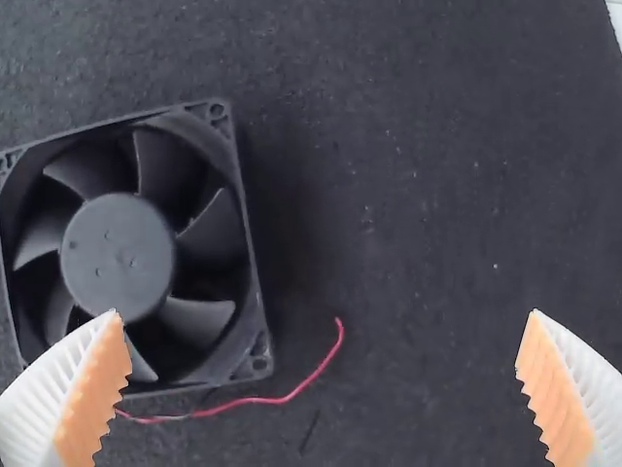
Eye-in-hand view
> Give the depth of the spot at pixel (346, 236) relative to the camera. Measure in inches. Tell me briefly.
About 7.9 inches.
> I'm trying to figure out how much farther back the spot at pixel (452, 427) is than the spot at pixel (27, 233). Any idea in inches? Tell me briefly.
Something like 1.4 inches.
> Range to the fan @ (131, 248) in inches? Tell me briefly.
Around 6.5 inches.
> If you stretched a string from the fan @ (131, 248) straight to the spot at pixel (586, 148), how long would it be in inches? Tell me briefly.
Approximately 7.6 inches.
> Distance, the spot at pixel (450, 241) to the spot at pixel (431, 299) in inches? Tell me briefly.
Best guess: 0.9 inches.
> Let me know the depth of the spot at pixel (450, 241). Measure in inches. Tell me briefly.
The camera is 8.0 inches from the spot at pixel (450, 241).
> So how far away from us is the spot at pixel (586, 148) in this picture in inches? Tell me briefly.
It's about 8.3 inches away.
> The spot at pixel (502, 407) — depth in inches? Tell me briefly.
Roughly 8.1 inches.
